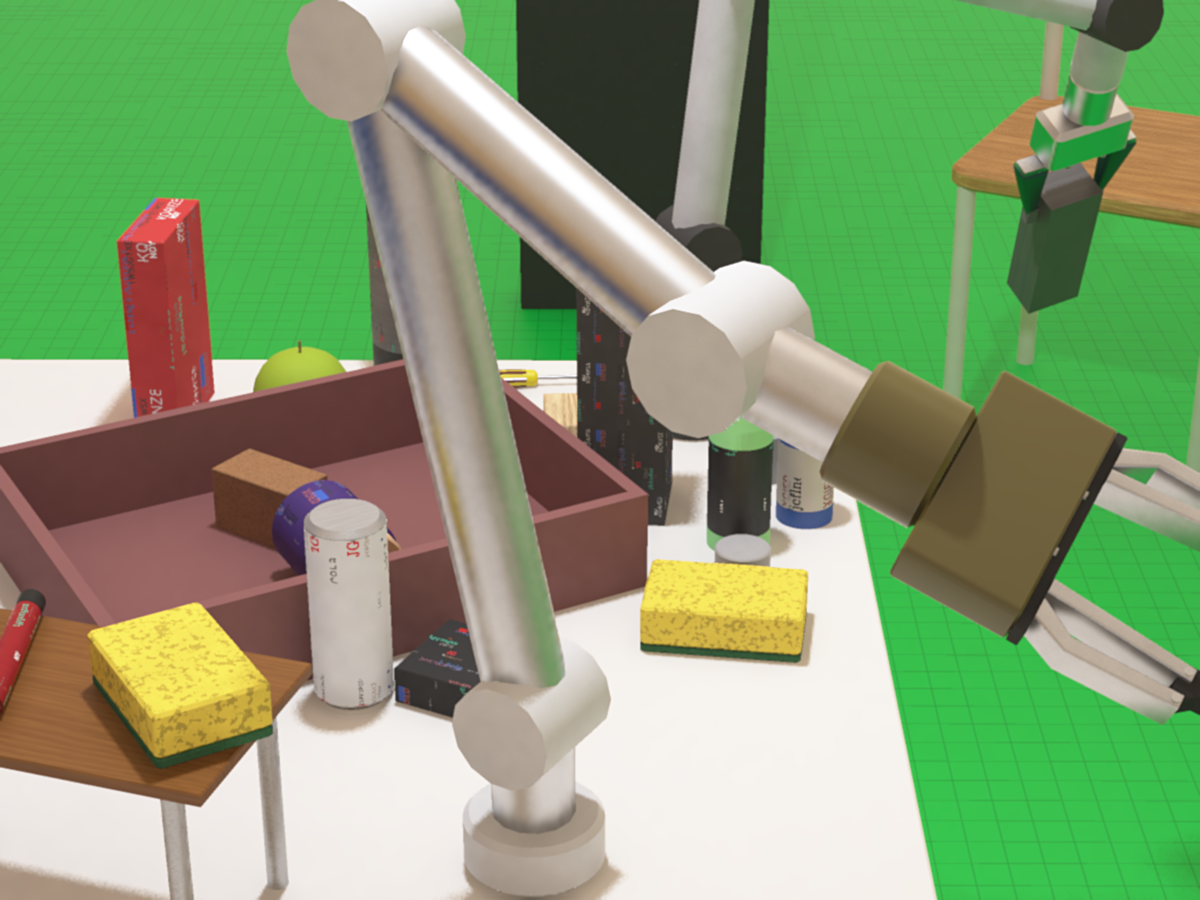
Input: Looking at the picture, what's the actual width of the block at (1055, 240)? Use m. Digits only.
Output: 0.06
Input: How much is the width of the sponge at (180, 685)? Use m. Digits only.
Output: 0.08
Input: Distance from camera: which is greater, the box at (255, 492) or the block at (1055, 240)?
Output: block
